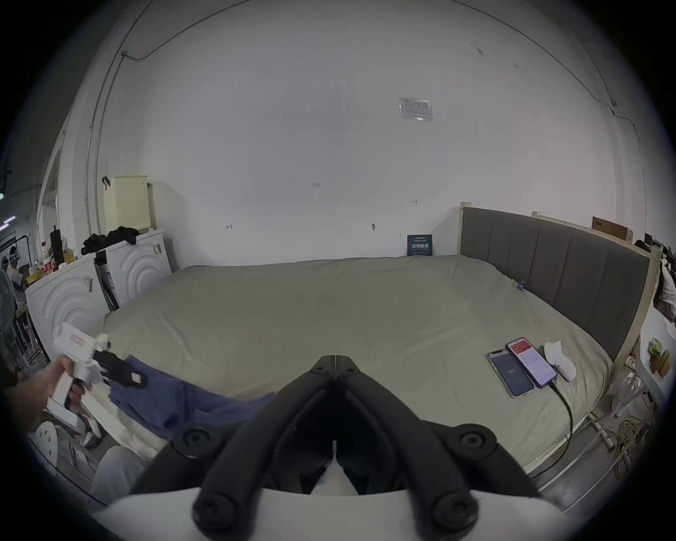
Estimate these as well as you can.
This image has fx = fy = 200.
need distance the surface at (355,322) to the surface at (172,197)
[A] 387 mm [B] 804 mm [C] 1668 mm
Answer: C
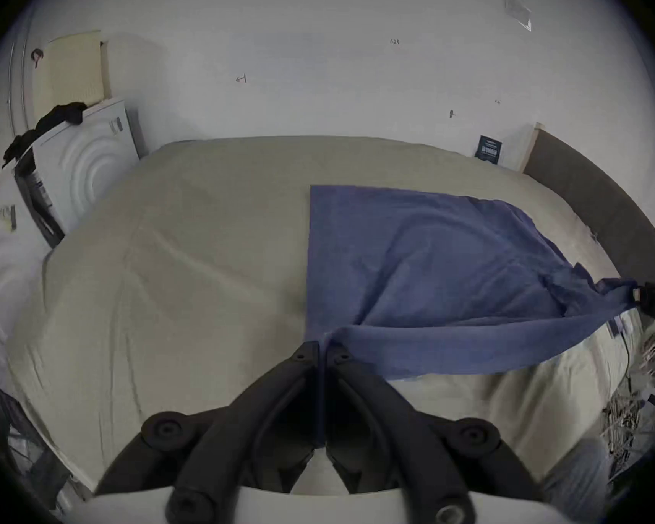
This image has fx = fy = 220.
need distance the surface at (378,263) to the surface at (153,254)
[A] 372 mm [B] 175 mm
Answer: A
